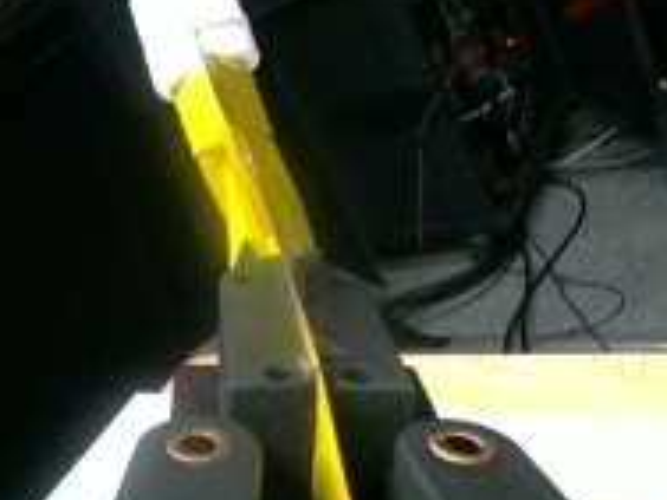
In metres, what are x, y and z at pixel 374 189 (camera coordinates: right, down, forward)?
(0.084, -0.135, 1.799)

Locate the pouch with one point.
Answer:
(239, 168)

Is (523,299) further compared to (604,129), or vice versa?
(604,129)

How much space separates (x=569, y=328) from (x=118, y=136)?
95.7 centimetres

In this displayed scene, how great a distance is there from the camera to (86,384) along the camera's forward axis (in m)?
1.41

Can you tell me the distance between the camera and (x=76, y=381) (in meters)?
1.39

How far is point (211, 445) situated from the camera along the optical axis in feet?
0.23

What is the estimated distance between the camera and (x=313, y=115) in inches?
68.05

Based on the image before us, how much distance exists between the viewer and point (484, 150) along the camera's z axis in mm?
1828

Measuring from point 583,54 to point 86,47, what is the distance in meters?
1.13

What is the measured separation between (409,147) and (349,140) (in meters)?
0.13

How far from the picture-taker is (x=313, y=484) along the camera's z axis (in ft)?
0.27

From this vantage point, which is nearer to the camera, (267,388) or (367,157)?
(267,388)

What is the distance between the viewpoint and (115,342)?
58.04 inches

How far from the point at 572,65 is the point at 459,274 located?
60.8 centimetres

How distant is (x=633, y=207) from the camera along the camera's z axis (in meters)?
1.80

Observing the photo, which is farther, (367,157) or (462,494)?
(367,157)

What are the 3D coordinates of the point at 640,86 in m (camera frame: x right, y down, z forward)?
(0.616, -0.331, 1.719)
